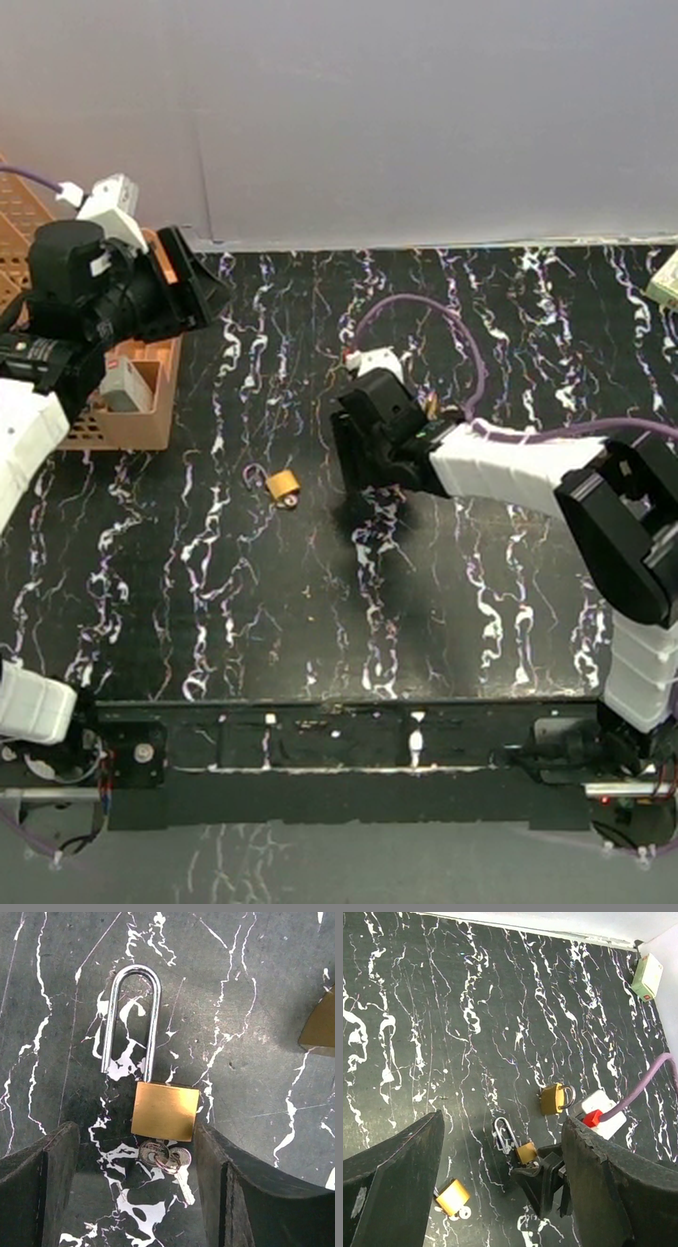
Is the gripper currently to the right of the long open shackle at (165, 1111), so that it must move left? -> No.
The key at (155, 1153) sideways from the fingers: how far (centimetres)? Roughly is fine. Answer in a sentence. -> The lateral move that lines the hand up with the key at (155, 1153) is 1 cm to the right.
